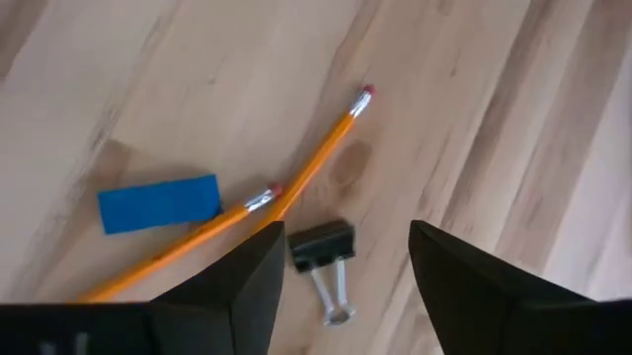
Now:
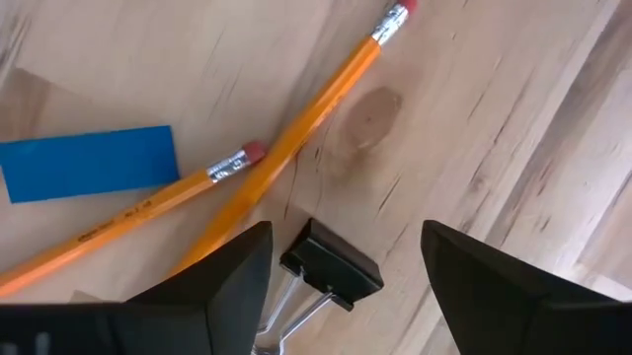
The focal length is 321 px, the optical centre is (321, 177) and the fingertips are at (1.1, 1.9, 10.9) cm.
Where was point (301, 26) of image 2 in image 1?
[303, 106]
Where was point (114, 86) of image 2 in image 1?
[176, 148]
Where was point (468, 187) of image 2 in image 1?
[418, 205]
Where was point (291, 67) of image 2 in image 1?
[297, 132]
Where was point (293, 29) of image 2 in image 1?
[297, 108]
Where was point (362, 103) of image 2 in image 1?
[345, 153]
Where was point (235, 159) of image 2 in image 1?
[263, 195]
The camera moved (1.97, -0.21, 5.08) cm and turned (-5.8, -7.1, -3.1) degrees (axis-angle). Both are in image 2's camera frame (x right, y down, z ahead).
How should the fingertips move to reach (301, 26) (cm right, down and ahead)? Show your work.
Match in image 1: (303, 106)
Lens distortion: small
With the camera's turn undone = (303, 106) rotated by (5.8, 7.1, 3.1) degrees = (348, 71)
Shift in x = 348 - 301 = 47 px
Pixels from centre = 348 - 321 = 27 px
Depth = (focal length * move right - pixels from centre * move ahead) / shift = (321 * 1.97 - 27 * 5.08) / 47 = (632.37 - 137.16) / 47 = 495.21 / 47 = 10.5 cm
Right of the camera = (x - centre x) * depth / focal length = (301 - 321) * 10.5 / 321 = -0.7 cm
Down from the camera = (y - centre y) * depth / focal length = (26 - 177) * 10.5 / 321 = -4.9 cm
From the fingertips = (right, down, depth) - fingertips = (-0.7, -4.9, 10.5) - (1.1, 1.9, 10.9) = (-1.8, -6.8, -0.4) cm
Between the fingers? no
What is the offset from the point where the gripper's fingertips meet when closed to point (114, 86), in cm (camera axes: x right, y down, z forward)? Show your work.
Match in image 1: (176, 148)
Lens distortion: small
With the camera's turn undone = (176, 148) rotated by (5.8, 7.1, 3.1) degrees = (222, 110)
Shift in x = 222 - 114 = 108 px
Pixels from centre = 222 - 321 = -99 px
Depth = (focal length * move right - pixels from centre * move ahead) / shift = (321 * 1.97 - (-99) * 5.08) / 108 = (632.37 - (-502.92)) / 108 = 1135.29 / 108 = 10.5 cm
Right of the camera ~ -6.9 cm
Down from the camera ~ -3.1 cm
From the fingertips = (right, down, depth) - fingertips = (-6.9, -3.1, 10.5) - (1.1, 1.9, 10.9) = (-8.0, -5.0, -0.4) cm
Between the fingers? no
